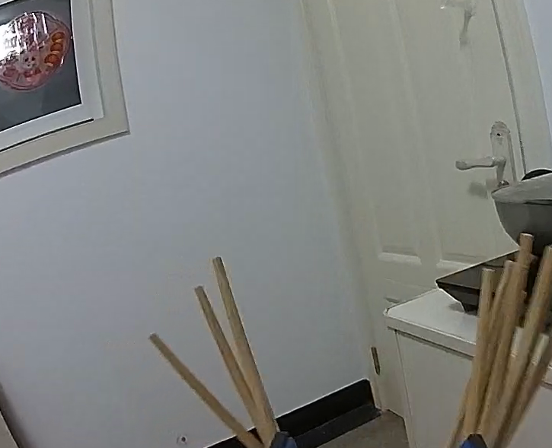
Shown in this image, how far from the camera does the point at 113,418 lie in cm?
150.9

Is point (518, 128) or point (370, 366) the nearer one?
point (518, 128)

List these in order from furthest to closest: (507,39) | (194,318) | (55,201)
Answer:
(194,318)
(55,201)
(507,39)

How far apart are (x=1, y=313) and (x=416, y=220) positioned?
1.38 metres

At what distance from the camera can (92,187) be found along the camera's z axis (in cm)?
150.9

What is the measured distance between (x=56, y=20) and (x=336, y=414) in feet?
6.26

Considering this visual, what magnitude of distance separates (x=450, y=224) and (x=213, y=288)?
0.84 metres

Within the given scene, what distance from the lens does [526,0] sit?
0.79 m

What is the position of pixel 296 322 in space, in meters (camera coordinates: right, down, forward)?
(0.075, 0.365, 1.735)

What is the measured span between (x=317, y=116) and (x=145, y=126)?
619mm

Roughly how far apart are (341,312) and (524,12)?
1.29 meters

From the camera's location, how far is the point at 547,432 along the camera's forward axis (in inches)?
14.63

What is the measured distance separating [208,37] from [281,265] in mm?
888

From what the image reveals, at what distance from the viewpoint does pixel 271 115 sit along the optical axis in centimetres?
169.9

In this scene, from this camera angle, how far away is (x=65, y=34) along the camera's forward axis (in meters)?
1.54

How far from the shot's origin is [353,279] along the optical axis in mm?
1769

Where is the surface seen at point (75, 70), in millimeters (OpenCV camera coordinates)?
(-745, -586, 1561)

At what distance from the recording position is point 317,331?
176.4 cm

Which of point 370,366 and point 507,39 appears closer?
point 507,39

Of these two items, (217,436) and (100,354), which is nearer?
(100,354)

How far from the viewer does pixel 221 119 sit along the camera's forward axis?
1.64 m

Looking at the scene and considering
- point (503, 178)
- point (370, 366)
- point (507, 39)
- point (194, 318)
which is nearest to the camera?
point (507, 39)

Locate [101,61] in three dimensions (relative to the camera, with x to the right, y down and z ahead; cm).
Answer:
(-62.1, -58.6, 150.8)
